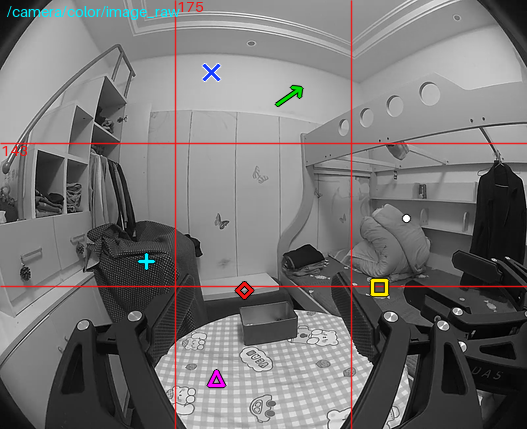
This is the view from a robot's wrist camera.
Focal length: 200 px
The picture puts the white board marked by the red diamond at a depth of 1.50 meters.
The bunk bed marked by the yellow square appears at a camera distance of 1.27 meters.
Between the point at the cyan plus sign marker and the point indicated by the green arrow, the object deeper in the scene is the point indicated by the green arrow.
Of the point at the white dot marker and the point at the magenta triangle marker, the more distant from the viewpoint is the point at the white dot marker.
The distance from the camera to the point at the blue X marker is 1.55 meters.
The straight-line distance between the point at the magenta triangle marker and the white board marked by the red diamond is 1.18 meters.
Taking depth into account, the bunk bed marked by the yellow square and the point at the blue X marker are 2.38 meters apart.
